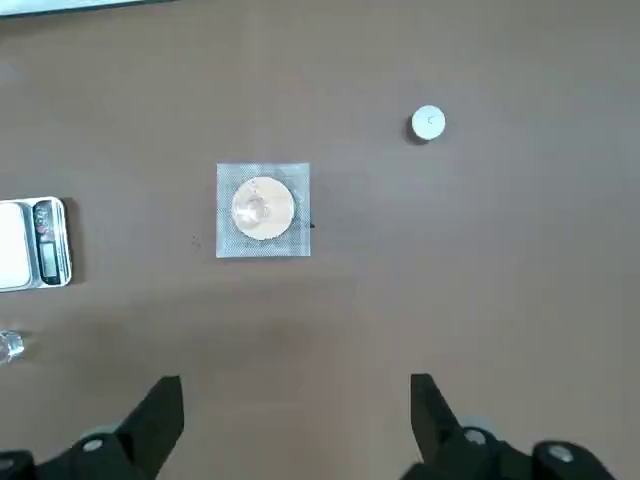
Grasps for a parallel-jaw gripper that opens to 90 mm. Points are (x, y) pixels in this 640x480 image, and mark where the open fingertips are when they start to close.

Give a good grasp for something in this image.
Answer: [[408, 111], [439, 142]]

